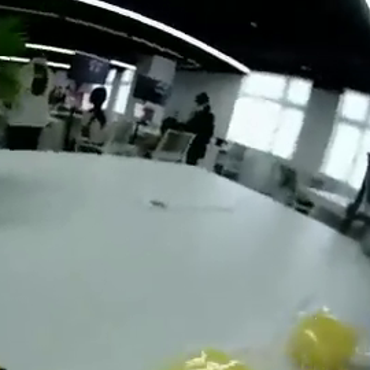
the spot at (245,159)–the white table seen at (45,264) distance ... 493 cm
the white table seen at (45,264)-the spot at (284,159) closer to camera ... the white table seen at (45,264)
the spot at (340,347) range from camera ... 23 cm
